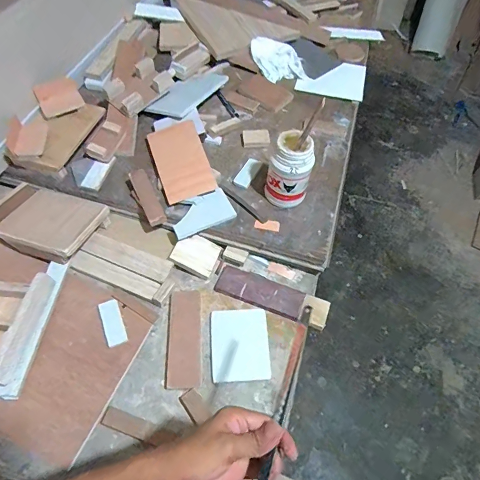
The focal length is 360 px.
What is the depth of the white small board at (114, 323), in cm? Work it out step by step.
Edge pixels: (106, 301), (119, 345)
Physical size ≈ 7.7 cm
Apparent size = √((119 - 106)² + (345 - 301)²) = 46 px
Depth = focal length × physical size / apparent size = 360 × 7.7 / 46 = 60.3 cm
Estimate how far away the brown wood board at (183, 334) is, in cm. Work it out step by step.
Edge pixels: (183, 290), (183, 389)
Physical size ≈ 16.6 cm
Apparent size = 389 - 290 = 99 px
Depth = focal length × physical size / apparent size = 360 × 16.6 / 99 = 60.4 cm
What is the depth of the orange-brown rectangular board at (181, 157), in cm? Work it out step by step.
Edge pixels: (168, 127), (193, 197)
Physical size ≈ 15.0 cm
Apparent size = √((193 - 168)² + (197 - 127)²) = 74 px
Depth = focal length × physical size / apparent size = 360 × 15.0 / 74 = 73.0 cm
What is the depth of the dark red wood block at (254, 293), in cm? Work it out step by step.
Edge pixels: (219, 276), (302, 307)
Physical size ≈ 15.9 cm
Apparent size = √((302 - 219)² + (307 - 276)²) = 89 px
Depth = focal length × physical size / apparent size = 360 × 15.9 / 89 = 64.3 cm
